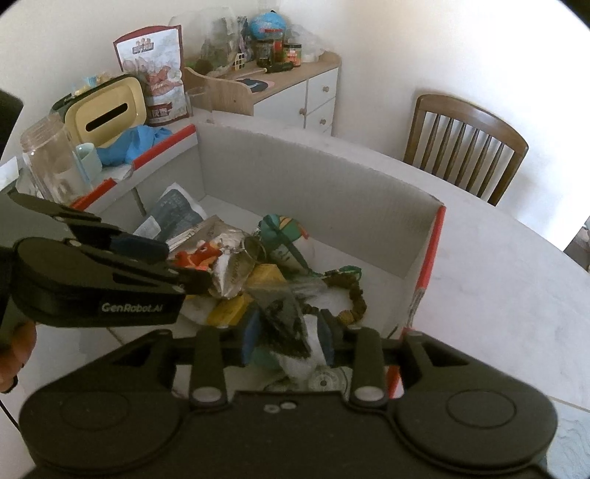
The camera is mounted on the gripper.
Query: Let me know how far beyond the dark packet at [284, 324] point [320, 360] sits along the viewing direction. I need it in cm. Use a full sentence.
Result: Along the optical axis, point [320, 360] lies beyond the dark packet at [284, 324] by 5.8 centimeters.
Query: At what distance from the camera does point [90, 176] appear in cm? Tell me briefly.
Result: Along the camera's viewing axis, point [90, 176] is 33.4 centimeters out.
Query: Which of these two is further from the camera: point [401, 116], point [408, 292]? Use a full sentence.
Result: Measured from the camera, the farther of point [401, 116] and point [408, 292] is point [401, 116].
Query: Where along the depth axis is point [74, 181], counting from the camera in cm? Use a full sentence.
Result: The estimated depth of point [74, 181] from the camera is 26.7 centimeters.
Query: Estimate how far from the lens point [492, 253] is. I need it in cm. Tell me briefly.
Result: Looking through the camera, point [492, 253] is about 30.9 centimeters away.
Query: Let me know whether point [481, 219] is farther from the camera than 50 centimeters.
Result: No.
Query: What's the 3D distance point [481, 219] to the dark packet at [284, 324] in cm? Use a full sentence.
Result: The distance of point [481, 219] from the dark packet at [284, 324] is about 38.0 centimeters.
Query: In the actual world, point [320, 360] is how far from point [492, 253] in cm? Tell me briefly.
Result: Going straight from point [320, 360] to point [492, 253] covers 29.7 centimeters.
